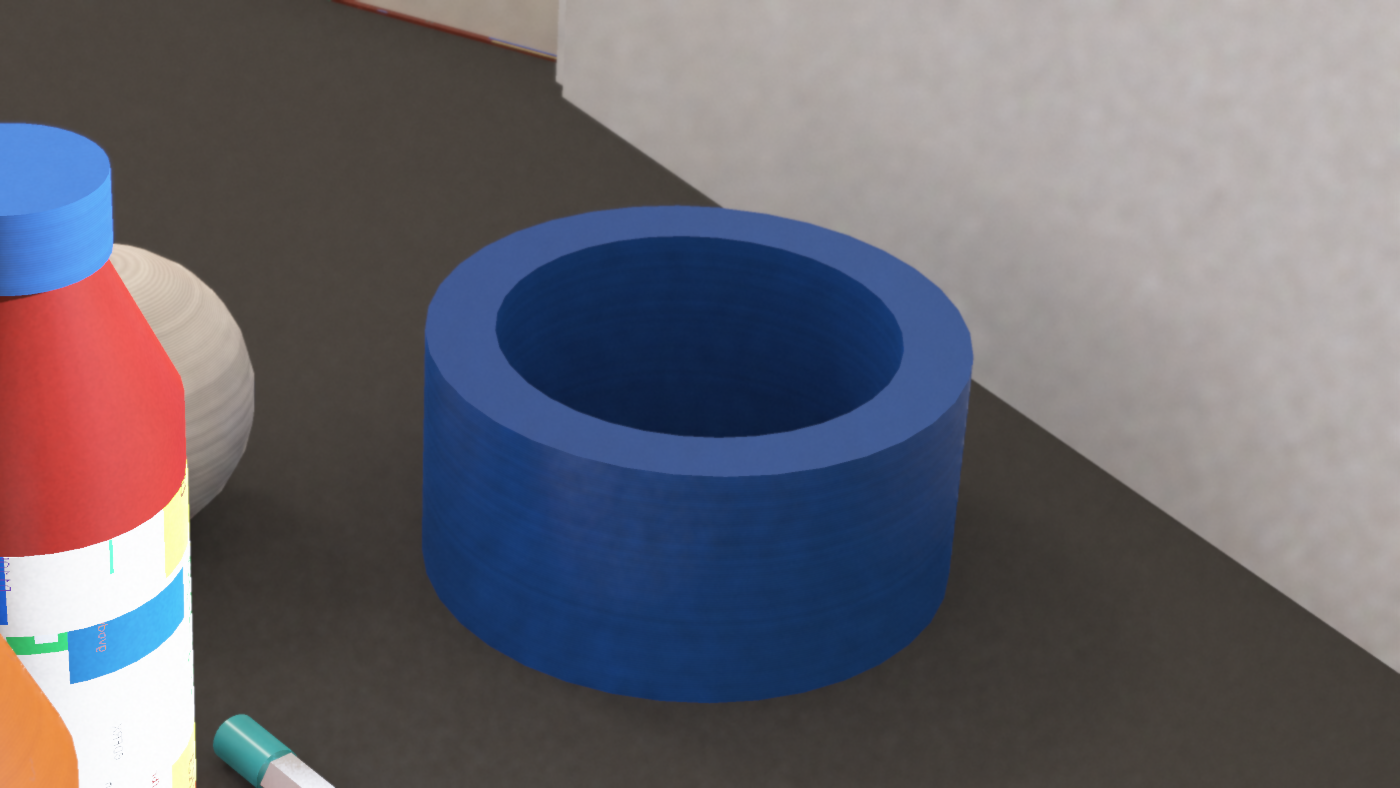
Q1. Is the spot at column 199, row 457 less than 1000 millimeters out from the lens?
A1. Yes

Q2. Camera distance of the spot at column 1388, row 407 (millimetres)?
A2. 594 millimeters

Q3. Please tell me the depth of the spot at column 1295, row 99 as seen from the camera. In millimetres, please.
A3. 593 millimeters

Q4. From the spot at column 1388, row 407, how far is the spot at column 199, row 457 (millimetres)?
A4. 217 millimeters

Q5. i need the depth for the spot at column 837, row 338
In millimetres, please.
A5. 639 millimeters

